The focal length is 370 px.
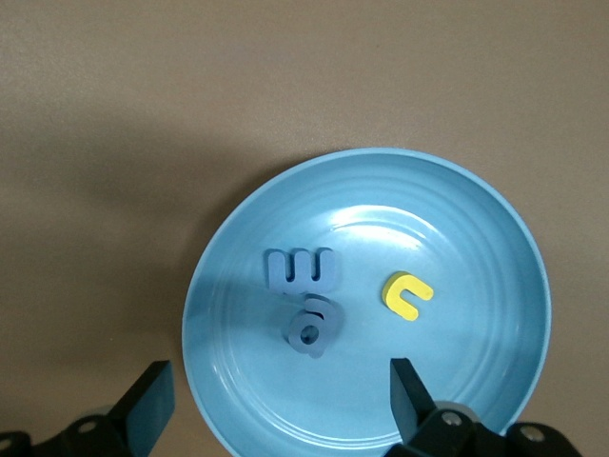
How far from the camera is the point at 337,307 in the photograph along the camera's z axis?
211 mm

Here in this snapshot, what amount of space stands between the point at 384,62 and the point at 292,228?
0.103 metres

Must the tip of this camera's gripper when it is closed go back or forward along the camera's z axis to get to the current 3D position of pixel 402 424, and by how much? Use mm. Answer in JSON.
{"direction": "back", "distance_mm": 35}

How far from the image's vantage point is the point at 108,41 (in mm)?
183

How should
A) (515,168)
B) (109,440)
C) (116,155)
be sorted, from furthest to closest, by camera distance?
(515,168) → (116,155) → (109,440)

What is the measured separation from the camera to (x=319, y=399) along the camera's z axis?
217 mm

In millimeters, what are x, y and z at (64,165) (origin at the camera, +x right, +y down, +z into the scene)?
(-125, -34, 189)

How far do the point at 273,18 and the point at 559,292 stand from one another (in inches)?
9.12

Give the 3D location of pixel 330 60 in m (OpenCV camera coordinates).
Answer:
(0.013, -0.090, 0.194)

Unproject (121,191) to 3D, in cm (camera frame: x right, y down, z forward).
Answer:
(-9.8, -2.0, 19.4)

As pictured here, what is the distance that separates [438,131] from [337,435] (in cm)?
18.7

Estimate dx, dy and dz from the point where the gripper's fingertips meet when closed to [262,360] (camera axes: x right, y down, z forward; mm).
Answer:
(-15, 15, 46)

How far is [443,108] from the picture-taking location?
0.204 meters

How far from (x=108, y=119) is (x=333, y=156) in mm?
117

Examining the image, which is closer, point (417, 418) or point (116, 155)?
point (417, 418)

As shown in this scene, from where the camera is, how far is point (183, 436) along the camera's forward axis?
0.217m

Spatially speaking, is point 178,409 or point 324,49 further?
point 178,409

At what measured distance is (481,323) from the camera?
0.712 ft

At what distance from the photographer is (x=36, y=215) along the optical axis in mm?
191

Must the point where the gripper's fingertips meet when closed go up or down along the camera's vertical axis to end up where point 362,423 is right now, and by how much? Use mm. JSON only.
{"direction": "down", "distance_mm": 56}

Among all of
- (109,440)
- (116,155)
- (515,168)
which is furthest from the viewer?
(515,168)

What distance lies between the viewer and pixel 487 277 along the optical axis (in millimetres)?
211

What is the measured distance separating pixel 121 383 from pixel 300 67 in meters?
0.202

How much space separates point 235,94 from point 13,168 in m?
0.120

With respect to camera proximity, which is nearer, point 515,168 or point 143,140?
point 143,140

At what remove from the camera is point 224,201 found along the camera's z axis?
0.654 ft

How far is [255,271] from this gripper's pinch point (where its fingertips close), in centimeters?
5.6
